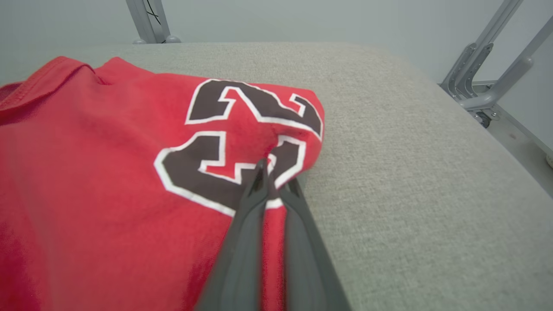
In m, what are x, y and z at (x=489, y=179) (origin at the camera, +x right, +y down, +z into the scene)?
(0.156, 0.007, 0.148)

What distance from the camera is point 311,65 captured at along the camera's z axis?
0.235 m

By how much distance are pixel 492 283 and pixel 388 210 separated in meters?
0.062

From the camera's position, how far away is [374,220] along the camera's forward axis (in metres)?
0.122

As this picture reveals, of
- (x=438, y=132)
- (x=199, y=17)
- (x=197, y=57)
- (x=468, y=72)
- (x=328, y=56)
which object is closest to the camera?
(x=438, y=132)

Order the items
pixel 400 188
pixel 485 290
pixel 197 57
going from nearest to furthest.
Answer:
1. pixel 485 290
2. pixel 400 188
3. pixel 197 57

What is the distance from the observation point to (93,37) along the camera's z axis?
495 mm

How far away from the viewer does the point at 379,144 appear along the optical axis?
16.1 cm

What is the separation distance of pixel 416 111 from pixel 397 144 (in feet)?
0.197

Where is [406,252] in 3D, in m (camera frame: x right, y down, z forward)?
(0.070, 0.045, 0.112)

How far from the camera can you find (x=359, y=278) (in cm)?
10.3

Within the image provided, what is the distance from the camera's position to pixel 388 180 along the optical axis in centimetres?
14.0

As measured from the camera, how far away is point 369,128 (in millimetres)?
173

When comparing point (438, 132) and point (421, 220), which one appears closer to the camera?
point (421, 220)

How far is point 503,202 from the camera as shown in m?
0.135

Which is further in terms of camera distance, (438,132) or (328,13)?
(328,13)

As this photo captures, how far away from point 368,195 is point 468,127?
14.0 centimetres

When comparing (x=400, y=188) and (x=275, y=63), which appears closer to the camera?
(x=400, y=188)

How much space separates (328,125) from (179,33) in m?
0.569

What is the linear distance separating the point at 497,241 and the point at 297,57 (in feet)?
0.794

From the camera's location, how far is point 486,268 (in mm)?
107

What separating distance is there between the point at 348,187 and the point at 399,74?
190 mm

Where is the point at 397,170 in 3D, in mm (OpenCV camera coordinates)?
(85, 0, 147)
